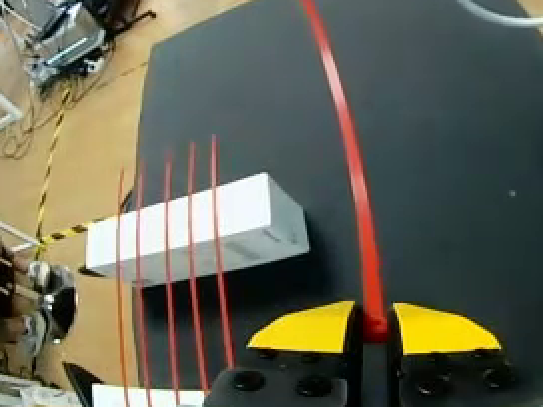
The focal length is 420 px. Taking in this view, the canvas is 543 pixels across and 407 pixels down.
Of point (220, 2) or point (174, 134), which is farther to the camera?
point (220, 2)

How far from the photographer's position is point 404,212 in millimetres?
485

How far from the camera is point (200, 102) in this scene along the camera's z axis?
708mm

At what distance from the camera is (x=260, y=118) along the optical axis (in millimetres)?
637

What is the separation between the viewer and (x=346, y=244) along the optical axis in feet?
1.65

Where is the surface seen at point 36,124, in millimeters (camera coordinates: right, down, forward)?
(-1663, -442, 2589)

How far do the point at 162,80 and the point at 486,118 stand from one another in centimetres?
58.9

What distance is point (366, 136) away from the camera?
0.55m

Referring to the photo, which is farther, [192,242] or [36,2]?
[36,2]

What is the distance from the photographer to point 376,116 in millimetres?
551

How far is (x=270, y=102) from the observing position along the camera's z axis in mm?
641

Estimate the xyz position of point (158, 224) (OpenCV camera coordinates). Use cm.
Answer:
(-13.5, 2.8, 49.5)

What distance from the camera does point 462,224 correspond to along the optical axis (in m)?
0.45

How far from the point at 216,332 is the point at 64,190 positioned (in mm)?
1948

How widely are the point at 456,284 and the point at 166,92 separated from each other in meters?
0.60

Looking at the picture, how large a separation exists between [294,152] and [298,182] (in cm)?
4.8

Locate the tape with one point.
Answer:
[348, 130]

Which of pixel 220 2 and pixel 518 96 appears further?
pixel 220 2
